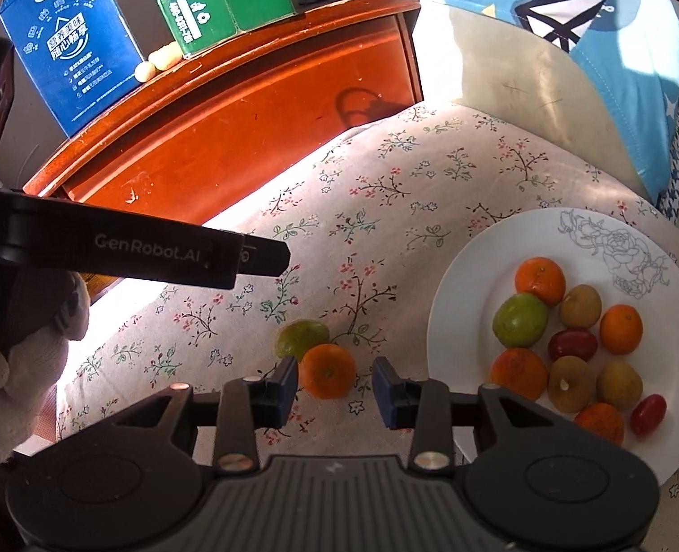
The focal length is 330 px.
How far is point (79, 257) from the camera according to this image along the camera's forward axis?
7.4cm

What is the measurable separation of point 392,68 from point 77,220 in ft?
1.299

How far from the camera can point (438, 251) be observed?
237mm

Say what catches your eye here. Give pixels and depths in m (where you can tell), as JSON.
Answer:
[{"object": "white plate", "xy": [472, 271], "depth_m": 0.201}, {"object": "blue carton", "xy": [73, 56]}, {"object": "green fruit", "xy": [302, 336], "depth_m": 0.202}]

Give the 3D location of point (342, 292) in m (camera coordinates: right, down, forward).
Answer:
(0.002, 0.012, 0.241)

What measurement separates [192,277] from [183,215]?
11.12 inches

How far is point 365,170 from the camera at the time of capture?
323mm

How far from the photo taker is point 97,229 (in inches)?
2.97

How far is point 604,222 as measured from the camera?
185 mm

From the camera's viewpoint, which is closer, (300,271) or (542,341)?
(542,341)

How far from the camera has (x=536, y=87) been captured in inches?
9.54

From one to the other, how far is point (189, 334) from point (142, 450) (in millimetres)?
222

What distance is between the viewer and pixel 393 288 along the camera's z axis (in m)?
0.228

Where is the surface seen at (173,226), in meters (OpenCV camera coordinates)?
(-0.052, -0.016, 0.095)

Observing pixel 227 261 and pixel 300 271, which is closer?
pixel 227 261

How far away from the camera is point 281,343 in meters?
0.205

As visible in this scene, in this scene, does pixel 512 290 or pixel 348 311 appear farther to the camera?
pixel 348 311

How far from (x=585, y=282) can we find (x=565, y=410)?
0.308ft
